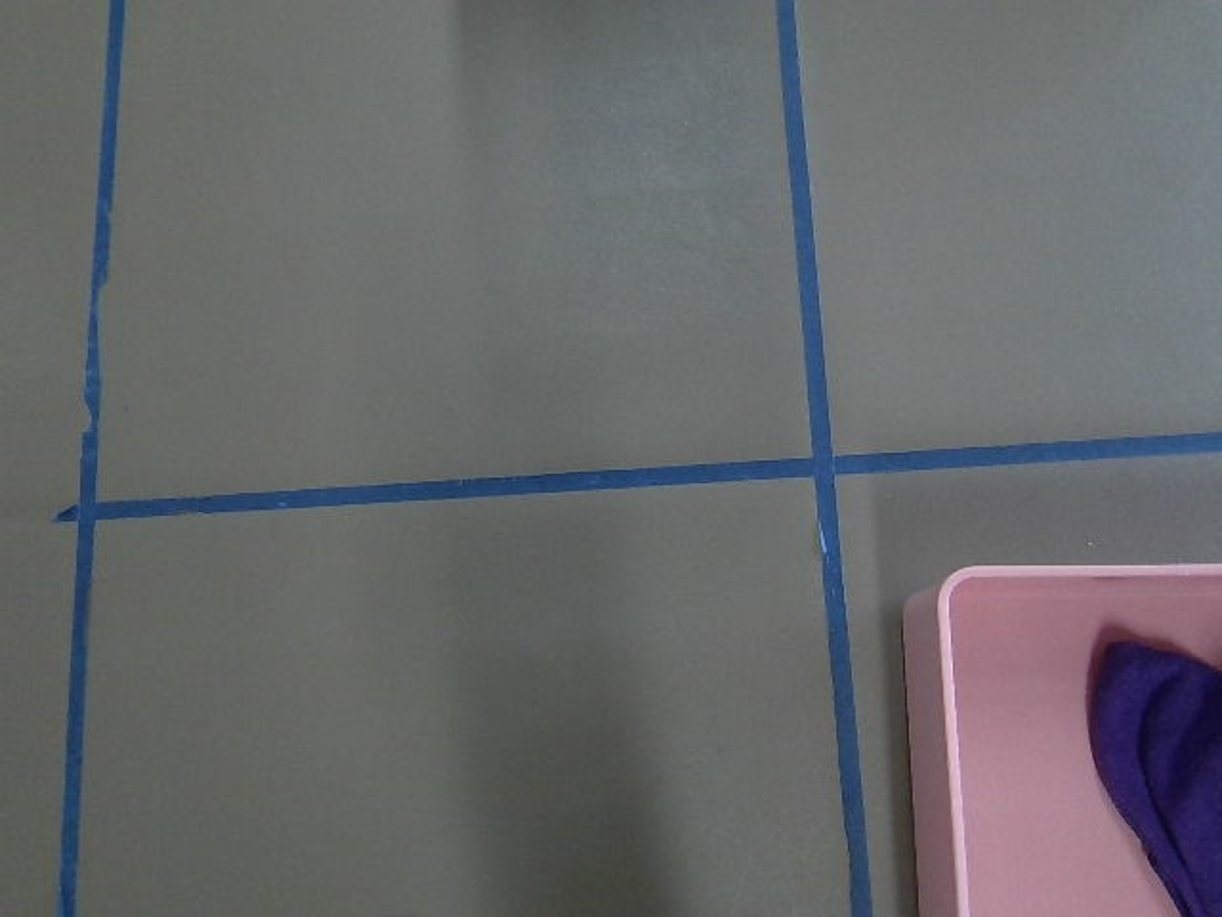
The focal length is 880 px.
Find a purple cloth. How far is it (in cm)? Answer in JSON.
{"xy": [1156, 707], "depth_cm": 41.5}
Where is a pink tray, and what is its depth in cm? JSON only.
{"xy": [1020, 830], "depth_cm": 42.2}
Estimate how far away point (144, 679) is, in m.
0.475
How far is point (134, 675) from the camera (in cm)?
47.6
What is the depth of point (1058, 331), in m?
0.461
